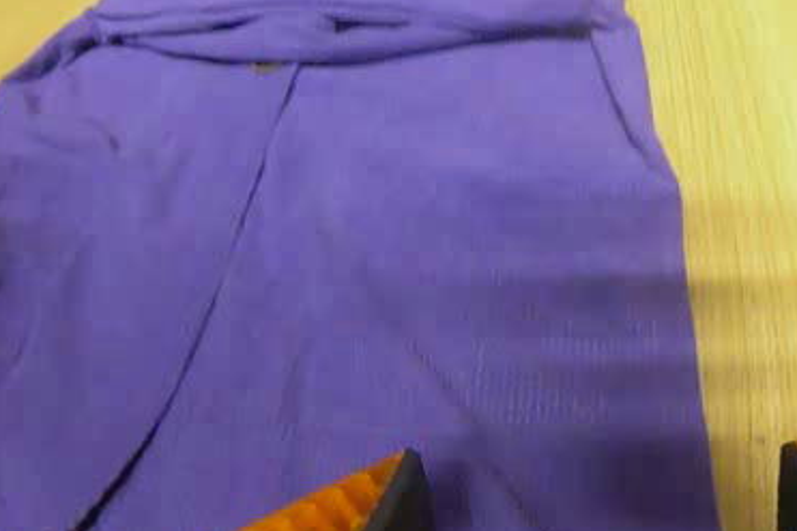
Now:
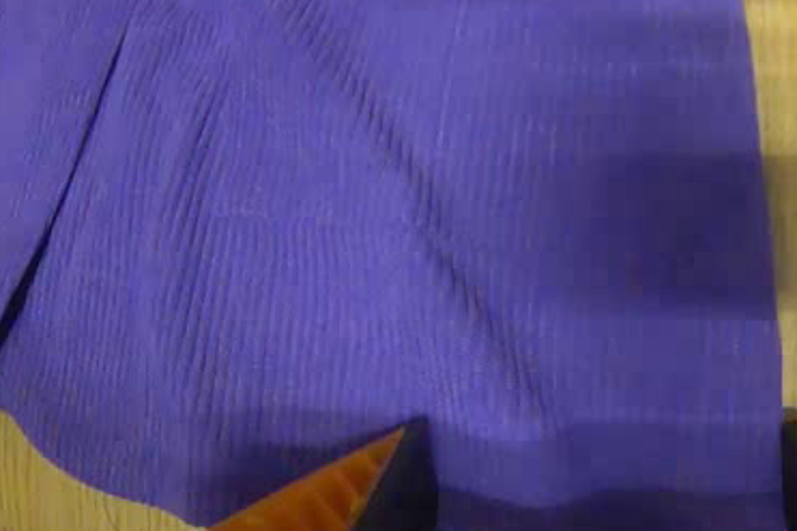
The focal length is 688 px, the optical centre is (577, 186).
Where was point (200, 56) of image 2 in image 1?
[291, 312]
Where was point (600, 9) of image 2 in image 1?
[589, 298]
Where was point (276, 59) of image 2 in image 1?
[353, 322]
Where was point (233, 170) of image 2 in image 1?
[323, 401]
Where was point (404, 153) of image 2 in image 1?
[454, 398]
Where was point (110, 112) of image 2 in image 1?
[214, 345]
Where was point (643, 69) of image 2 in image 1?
[619, 342]
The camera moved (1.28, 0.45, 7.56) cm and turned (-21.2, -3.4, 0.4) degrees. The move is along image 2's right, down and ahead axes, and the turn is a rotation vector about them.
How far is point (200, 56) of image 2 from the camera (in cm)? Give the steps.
Same point in image 1: (291, 312)
Lens distortion: too large to triangulate
Depth ~ 16.5 cm
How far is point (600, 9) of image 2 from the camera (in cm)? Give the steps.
Same point in image 1: (589, 298)
Lens distortion: too large to triangulate
Depth ~ 16.6 cm
